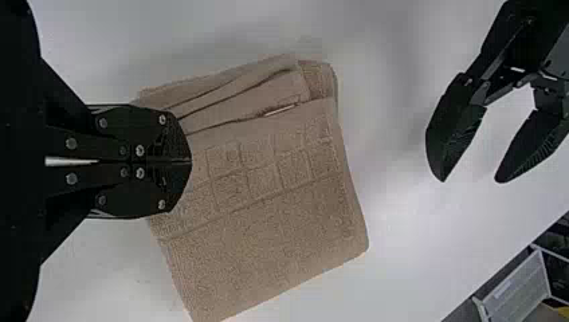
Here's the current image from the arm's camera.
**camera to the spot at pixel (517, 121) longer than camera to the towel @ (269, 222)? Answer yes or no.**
yes

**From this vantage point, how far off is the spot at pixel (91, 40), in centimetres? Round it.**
22 cm

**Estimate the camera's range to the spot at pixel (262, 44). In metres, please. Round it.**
0.27 m

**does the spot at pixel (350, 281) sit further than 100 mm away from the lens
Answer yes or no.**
yes

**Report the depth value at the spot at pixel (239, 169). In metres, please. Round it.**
0.24 m

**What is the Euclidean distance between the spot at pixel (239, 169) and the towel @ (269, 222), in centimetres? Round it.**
6 cm

